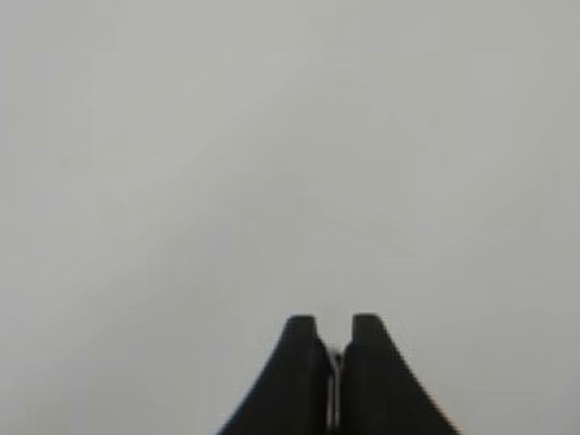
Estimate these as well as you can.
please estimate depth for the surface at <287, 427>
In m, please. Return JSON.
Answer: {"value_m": 0.086}
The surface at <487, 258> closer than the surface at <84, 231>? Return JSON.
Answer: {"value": true}
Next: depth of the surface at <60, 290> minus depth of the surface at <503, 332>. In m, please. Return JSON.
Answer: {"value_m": 0.056}
